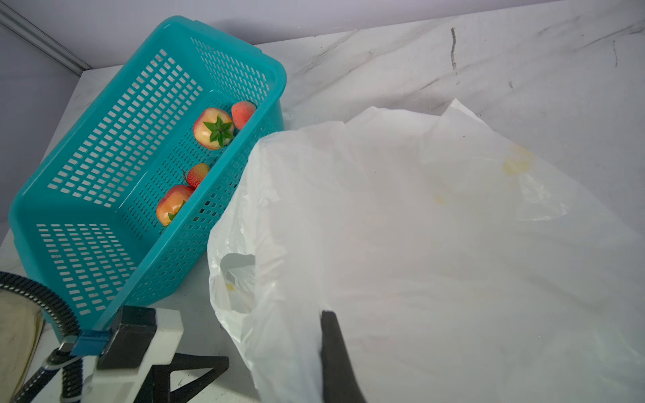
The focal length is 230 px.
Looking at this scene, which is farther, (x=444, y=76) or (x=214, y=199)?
(x=444, y=76)

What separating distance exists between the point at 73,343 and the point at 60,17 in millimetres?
654

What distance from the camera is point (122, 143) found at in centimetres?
36.1

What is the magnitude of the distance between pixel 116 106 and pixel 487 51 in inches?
21.20

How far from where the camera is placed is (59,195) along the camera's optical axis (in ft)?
1.093

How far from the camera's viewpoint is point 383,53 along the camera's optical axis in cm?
35.0

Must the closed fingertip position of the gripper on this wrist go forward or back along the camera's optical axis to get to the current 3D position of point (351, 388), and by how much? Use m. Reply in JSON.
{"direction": "back", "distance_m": 0.036}

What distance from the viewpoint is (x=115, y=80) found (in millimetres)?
329

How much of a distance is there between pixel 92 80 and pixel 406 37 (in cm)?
71.1

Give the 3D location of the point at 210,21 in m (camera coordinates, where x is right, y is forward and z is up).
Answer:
(-0.202, 0.425, 0.304)

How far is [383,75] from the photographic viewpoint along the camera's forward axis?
34.0cm

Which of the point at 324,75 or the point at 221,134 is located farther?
the point at 324,75

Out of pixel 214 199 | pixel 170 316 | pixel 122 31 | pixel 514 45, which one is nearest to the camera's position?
pixel 170 316

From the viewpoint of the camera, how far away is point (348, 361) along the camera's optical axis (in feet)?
0.218

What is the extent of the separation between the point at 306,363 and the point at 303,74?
0.392 m

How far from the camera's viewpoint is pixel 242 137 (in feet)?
0.787

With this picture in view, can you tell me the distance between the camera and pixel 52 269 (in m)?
0.268

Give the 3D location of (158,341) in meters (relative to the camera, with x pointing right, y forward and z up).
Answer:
(-0.121, 0.170, -0.103)

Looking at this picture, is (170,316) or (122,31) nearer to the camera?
(170,316)

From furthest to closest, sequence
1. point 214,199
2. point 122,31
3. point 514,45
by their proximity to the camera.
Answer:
1. point 122,31
2. point 514,45
3. point 214,199

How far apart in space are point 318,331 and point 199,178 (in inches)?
12.23

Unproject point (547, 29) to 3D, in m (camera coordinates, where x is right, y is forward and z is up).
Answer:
(0.302, 0.298, 0.204)

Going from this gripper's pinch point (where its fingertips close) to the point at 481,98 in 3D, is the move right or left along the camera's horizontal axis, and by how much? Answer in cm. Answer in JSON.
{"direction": "right", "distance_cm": 21.2}

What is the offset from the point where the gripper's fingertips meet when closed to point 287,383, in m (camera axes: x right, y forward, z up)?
(-0.008, -0.029, 0.000)

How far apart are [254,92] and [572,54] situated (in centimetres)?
41.2

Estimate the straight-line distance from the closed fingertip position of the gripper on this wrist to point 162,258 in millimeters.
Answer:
229

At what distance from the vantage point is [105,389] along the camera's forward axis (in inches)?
6.18
